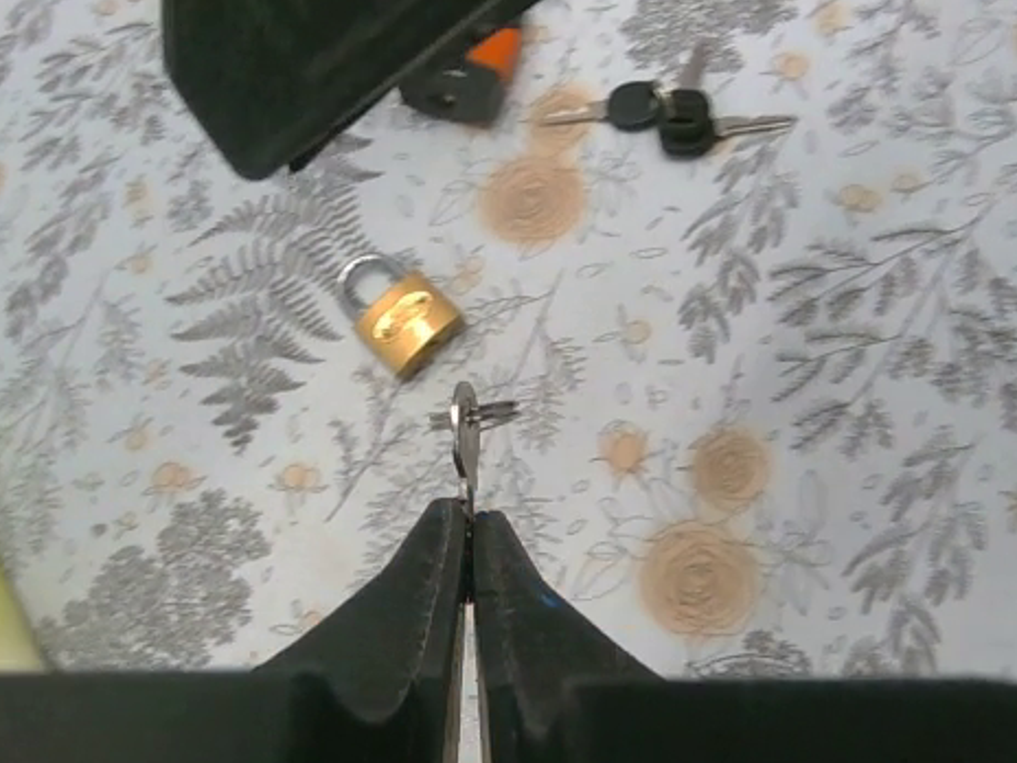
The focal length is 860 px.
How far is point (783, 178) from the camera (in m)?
0.34
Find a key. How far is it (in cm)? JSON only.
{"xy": [634, 106], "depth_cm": 36.2}
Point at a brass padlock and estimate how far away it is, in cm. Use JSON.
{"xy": [410, 321], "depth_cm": 34.8}
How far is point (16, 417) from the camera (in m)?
0.40
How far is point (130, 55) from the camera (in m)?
0.45
